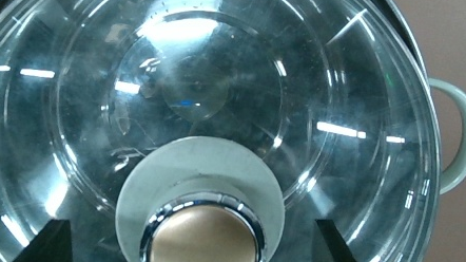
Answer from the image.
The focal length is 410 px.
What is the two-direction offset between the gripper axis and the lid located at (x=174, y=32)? Left: 1.1 cm, then up: 7.9 cm
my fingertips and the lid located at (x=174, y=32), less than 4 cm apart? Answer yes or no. No
